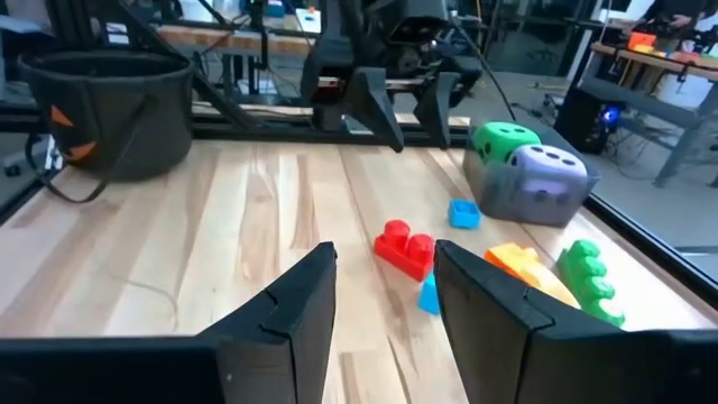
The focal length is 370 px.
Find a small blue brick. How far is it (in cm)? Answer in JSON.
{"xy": [465, 214], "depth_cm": 45.5}
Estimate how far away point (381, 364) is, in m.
0.288
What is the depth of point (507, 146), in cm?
51.9
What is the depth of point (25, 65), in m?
0.376
